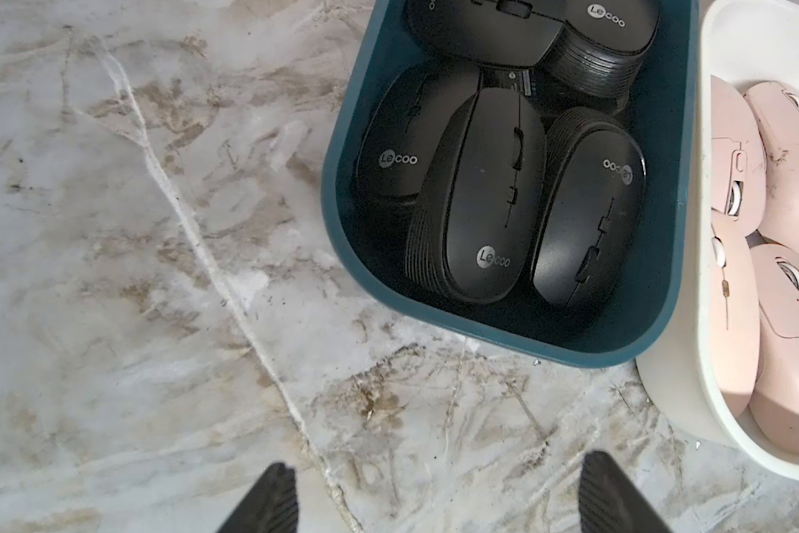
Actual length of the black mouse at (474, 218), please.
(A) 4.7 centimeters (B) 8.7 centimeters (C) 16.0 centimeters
B
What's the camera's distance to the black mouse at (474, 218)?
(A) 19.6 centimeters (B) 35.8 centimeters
A
